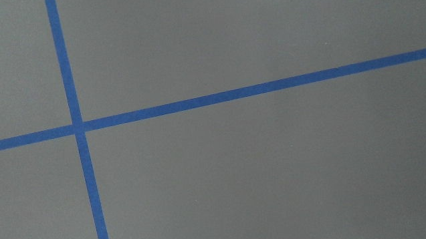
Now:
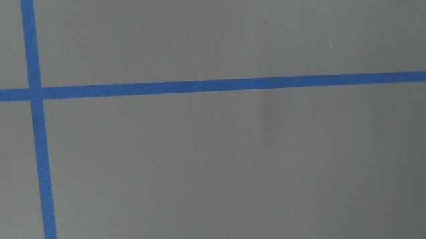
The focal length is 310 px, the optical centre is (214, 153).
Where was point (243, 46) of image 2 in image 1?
[246, 58]
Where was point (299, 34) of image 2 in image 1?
[294, 38]
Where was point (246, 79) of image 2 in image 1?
[253, 86]
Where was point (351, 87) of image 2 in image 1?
[351, 76]
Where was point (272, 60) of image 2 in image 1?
[274, 65]
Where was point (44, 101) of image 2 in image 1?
[86, 133]
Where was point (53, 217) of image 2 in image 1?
[106, 231]
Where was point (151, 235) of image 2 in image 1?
[191, 236]
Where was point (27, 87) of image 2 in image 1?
[70, 123]
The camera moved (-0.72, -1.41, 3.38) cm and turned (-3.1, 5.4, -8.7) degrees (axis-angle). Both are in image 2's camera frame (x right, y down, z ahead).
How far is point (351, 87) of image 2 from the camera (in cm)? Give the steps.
In image 1: (351, 76)
Lens distortion: small
With the camera's turn undone = (351, 76) rotated by (3.1, -5.4, 8.7) degrees = (330, 80)
Parallax in x = 330 - 351 = -21 px
Pixels from centre = 330 - 214 = 116 px
Depth = (focal length * move right - pixels from centre * move ahead) / parallax = (310 * (-0.72) - 116 * 3.38) / (-21) = (-223.2 - 392.08) / (-21) = -615.28 / (-21) = 29.3 cm
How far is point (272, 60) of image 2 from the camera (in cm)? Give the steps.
In image 1: (274, 65)
Lens distortion: small
With the camera's turn undone = (274, 65) rotated by (3.1, -5.4, 8.7) degrees = (259, 56)
Parallax in x = 259 - 272 = -13 px
Pixels from centre = 259 - 214 = 45 px
Depth = (focal length * move right - pixels from centre * move ahead) / parallax = (310 * (-0.72) - 45 * 3.38) / (-13) = (-223.2 - 152.1) / (-13) = -375.3 / (-13) = 28.9 cm
